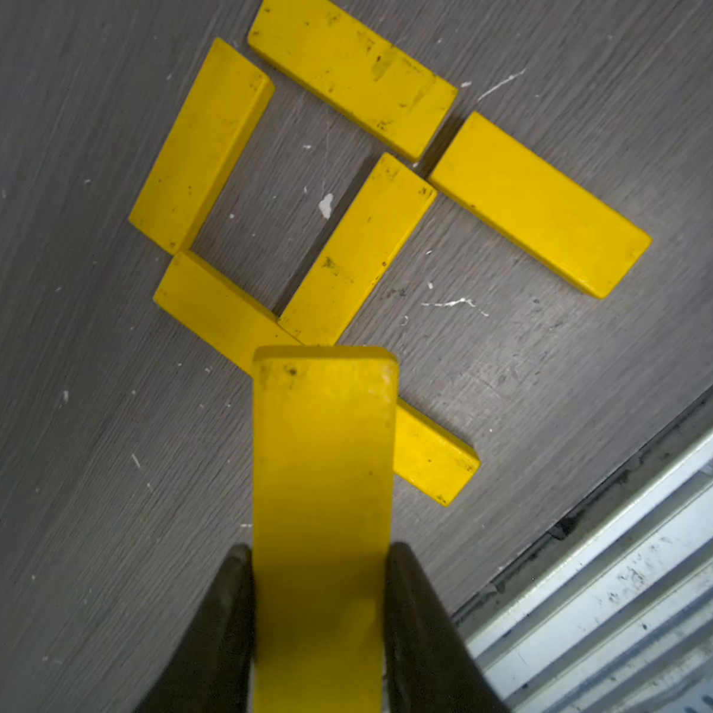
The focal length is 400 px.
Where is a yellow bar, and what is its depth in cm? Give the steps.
Position in the image: (232, 90)
Opposite edges: (169, 133), (234, 165)
Span in the image = sqrt((234 - 169)**2 + (165 - 133)**2) = 72 px
True span ~ 3.3 cm
Depth = focal length * true span / span in the image = 400 * 3.3 / 72 = 18.3 cm
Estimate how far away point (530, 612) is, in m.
0.221
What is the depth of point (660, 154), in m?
0.169
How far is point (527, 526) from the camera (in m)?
0.213
